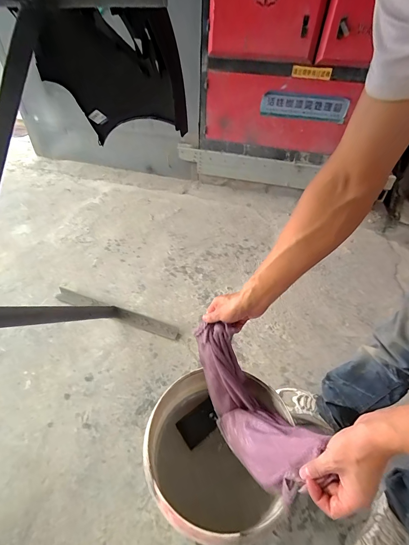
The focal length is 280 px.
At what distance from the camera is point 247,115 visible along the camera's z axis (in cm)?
161.3

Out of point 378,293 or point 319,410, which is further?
point 378,293

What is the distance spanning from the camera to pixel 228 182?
6.242 feet

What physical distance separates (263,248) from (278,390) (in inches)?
32.16

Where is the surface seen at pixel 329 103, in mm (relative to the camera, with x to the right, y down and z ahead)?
(652, -883, 1471)

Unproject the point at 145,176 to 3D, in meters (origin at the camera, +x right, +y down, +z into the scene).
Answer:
(-0.430, -0.707, 2.062)

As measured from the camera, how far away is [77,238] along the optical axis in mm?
1569

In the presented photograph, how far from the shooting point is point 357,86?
133.0 cm

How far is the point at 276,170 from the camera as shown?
5.776 feet

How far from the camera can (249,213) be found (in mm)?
1809

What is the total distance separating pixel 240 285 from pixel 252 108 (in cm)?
101.4

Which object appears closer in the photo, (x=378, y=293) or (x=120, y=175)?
(x=378, y=293)

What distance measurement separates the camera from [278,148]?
1693 millimetres

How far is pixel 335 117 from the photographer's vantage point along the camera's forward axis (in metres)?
1.507

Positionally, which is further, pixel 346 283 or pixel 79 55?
pixel 346 283

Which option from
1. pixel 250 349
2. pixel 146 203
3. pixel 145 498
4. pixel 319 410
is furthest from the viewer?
pixel 146 203

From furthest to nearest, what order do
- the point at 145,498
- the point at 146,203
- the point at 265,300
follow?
the point at 146,203
the point at 145,498
the point at 265,300

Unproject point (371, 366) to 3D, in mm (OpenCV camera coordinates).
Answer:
(430, 241, 724)

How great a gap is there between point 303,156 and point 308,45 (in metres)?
0.537

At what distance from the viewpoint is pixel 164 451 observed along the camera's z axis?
2.122 ft

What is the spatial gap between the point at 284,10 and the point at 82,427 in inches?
72.44

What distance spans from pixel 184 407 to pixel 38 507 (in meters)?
0.473

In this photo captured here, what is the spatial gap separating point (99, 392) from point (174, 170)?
1.518m
